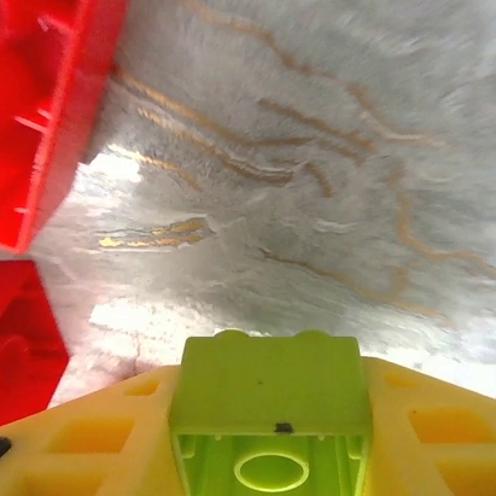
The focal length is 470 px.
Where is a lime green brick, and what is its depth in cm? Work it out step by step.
Location: (269, 418)
Edges: (170, 414), (369, 414)
Apparent size = 369 − 170 = 199 px
True size ≈ 3.1 cm
Distance from the camera = focal length × true size ÷ apparent size = 470 × 3.1 ÷ 199 = 7.3 cm
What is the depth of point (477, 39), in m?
0.075
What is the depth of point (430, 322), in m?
0.107
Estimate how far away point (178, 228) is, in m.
0.095
